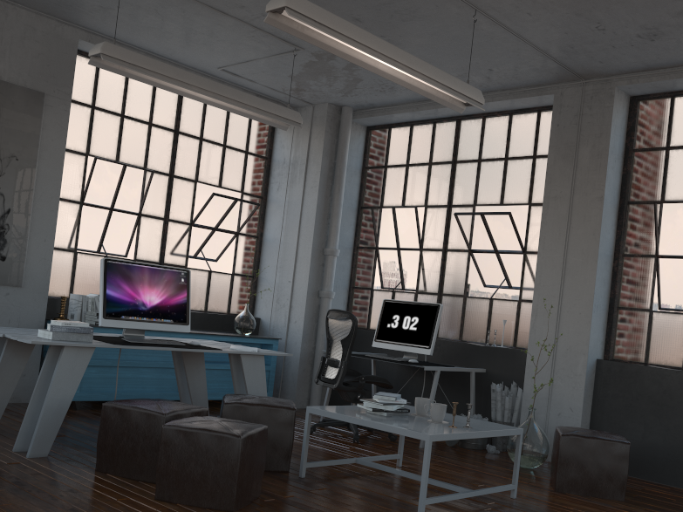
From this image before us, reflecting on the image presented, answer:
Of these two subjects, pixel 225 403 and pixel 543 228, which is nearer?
pixel 225 403

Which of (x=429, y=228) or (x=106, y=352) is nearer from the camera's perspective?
(x=106, y=352)

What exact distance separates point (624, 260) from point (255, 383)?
327 cm

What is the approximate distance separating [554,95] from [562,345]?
2.20m

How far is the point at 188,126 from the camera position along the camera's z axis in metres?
8.09

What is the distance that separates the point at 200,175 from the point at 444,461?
4061 millimetres

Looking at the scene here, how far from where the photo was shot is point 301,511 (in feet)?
13.0

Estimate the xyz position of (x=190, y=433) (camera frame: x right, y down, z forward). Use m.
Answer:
(-0.76, 0.90, 3.88)

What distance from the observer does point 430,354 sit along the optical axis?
6.87 metres

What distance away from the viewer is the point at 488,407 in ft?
23.1

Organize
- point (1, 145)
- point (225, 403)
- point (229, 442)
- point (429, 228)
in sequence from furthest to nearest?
1. point (429, 228)
2. point (1, 145)
3. point (225, 403)
4. point (229, 442)

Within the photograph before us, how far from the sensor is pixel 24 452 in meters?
4.69

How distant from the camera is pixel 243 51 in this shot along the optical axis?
6989 millimetres

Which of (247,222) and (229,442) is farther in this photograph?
(247,222)

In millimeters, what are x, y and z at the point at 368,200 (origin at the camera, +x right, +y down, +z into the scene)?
(303, -619, 8653)

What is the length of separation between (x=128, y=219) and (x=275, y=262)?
1702mm

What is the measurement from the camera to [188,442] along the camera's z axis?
3879 millimetres

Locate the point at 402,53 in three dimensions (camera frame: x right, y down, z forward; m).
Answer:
(0.37, -1.23, 4.78)

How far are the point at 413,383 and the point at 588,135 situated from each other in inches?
114

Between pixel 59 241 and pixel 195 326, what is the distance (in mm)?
1634

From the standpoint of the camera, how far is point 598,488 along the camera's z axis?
510 cm

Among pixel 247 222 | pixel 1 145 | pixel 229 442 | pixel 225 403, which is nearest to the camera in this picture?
pixel 229 442

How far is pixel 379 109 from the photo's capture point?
827 cm
